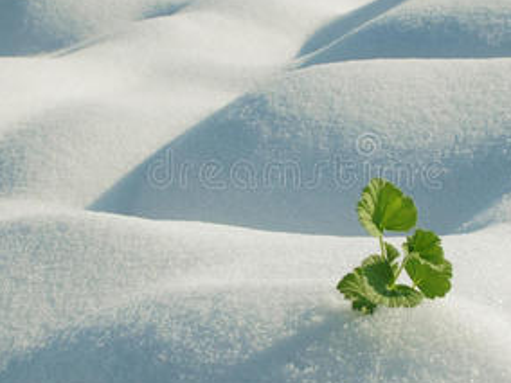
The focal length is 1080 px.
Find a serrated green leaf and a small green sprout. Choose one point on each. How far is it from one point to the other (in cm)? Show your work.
Serrated green leaf: pixel (376, 286), depth ≈ 82.2 cm
Small green sprout: pixel (385, 263), depth ≈ 82.7 cm
Gap across the image ≈ 1.9 cm
Depth gap = 82.7 − 82.2 = 0.5 cm
Straight-line distance = √(gap across the image² + depth gap²) = √(1.9² + 0.5²) = 2.0 cm
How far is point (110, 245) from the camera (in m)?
1.076
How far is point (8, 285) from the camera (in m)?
1.050
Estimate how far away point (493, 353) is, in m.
0.834
